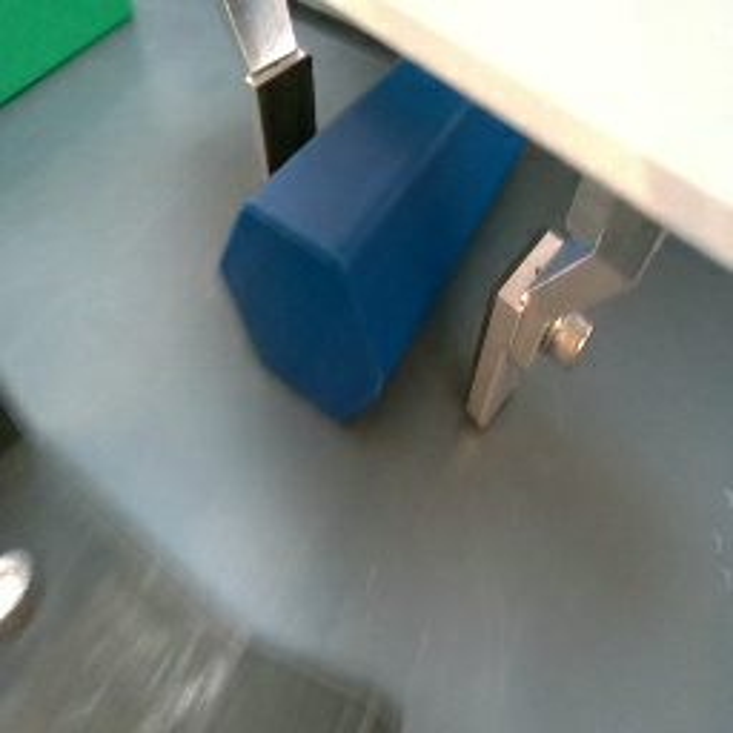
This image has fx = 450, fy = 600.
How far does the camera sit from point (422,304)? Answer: Somewhere near 4.7 inches.
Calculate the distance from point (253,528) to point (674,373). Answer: roughly 5.4 inches
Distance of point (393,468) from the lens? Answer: 4.8 inches from the camera.
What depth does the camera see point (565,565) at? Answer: Point (565,565) sits about 4.4 inches away.
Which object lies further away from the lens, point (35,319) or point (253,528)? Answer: Point (35,319), by depth.
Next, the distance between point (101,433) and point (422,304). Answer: My estimate is 3.5 inches.
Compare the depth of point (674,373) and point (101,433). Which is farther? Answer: I think point (674,373).
